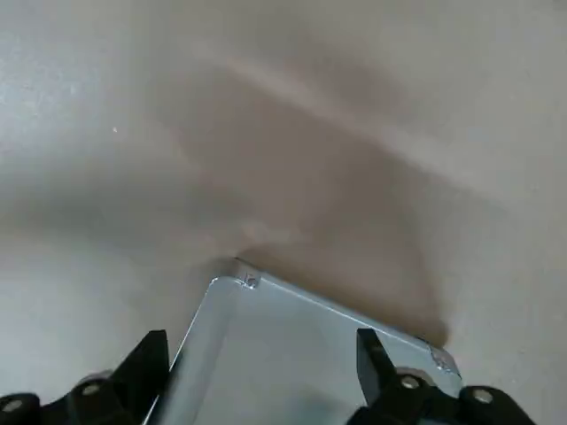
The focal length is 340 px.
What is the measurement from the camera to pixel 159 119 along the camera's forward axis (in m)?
0.17

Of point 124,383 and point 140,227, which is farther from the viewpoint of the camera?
point 140,227

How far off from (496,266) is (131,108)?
0.21 meters

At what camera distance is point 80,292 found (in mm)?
232

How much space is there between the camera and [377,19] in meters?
0.14

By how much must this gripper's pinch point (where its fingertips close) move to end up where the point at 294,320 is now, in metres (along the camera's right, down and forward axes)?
(0.014, -0.001, 0.017)

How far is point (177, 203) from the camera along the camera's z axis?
0.19 m

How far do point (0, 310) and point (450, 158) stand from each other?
0.32m

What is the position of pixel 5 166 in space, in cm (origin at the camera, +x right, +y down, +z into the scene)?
(-15.5, -2.6, 19.0)

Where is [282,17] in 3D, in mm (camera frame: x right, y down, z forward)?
(-1, -80, 139)

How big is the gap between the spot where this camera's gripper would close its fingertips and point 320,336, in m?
0.03

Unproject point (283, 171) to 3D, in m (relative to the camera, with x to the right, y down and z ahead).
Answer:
(0.000, -0.021, 0.172)

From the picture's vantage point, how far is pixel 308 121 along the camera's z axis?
0.16m

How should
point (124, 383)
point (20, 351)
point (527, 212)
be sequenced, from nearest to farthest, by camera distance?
point (124, 383)
point (527, 212)
point (20, 351)

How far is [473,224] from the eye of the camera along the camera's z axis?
0.17 metres

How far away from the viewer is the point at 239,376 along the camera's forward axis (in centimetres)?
15.2

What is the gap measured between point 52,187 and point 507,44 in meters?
0.23

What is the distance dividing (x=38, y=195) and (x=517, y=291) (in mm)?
278

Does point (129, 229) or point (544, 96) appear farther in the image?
point (129, 229)

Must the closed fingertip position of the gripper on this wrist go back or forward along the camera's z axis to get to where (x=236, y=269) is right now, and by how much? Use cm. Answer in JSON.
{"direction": "forward", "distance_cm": 3.2}

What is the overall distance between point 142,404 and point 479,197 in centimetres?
16.8

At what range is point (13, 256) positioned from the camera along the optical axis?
8.75 inches

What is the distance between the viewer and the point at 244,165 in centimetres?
17.3

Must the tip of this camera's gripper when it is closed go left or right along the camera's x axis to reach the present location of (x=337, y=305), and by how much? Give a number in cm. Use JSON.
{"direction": "right", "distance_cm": 3.9}

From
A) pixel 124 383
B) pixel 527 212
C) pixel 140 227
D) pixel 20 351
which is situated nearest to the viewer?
pixel 124 383

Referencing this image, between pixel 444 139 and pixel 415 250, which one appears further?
pixel 415 250

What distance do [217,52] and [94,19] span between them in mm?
55
